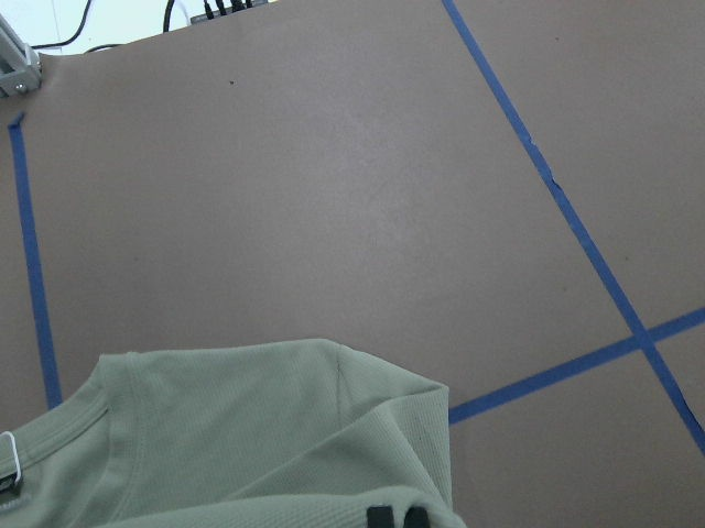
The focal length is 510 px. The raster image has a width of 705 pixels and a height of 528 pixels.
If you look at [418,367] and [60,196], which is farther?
[60,196]

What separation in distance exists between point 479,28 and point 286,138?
0.208 metres

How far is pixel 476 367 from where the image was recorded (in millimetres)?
350

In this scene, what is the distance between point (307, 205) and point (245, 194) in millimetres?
51

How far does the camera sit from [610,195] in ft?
1.309

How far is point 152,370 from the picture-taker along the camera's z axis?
1.151ft

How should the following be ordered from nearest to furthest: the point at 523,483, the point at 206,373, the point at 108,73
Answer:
1. the point at 523,483
2. the point at 206,373
3. the point at 108,73

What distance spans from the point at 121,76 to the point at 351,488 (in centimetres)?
39.3

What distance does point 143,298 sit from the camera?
1.225 feet

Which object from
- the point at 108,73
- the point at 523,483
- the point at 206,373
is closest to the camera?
the point at 523,483

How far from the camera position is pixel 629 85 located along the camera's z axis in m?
0.439

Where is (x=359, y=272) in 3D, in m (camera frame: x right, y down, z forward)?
(0.004, 0.007, 0.379)

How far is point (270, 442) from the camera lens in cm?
33.3

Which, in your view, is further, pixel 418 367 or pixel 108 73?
pixel 108 73

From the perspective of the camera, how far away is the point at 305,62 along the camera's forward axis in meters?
0.455

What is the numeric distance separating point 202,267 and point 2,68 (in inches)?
9.48

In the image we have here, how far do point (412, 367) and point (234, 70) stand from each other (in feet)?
0.991

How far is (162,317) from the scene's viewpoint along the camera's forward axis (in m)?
0.368

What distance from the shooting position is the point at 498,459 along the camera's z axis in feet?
1.076

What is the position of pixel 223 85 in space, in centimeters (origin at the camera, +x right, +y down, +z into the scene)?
(-11.5, -15.6, 44.7)

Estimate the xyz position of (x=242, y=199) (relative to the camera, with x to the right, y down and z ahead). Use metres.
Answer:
(-0.088, -0.050, 0.403)

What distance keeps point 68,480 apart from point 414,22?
0.457m

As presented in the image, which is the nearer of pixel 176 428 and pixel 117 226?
pixel 176 428
